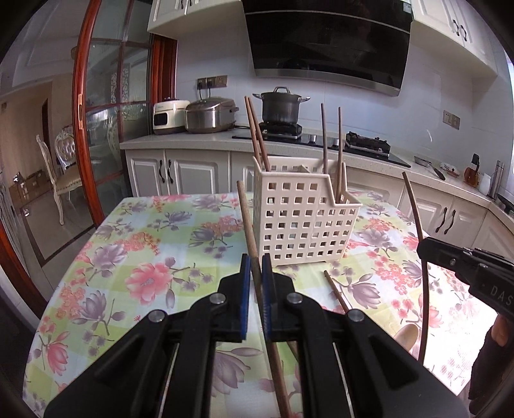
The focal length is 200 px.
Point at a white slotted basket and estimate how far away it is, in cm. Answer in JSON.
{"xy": [300, 224], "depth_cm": 25.5}
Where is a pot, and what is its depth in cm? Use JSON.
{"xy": [281, 106], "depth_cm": 85.2}
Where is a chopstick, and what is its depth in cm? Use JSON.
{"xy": [275, 366], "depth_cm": 9.1}
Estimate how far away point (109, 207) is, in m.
1.164
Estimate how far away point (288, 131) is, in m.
0.892
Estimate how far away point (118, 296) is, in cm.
21.2
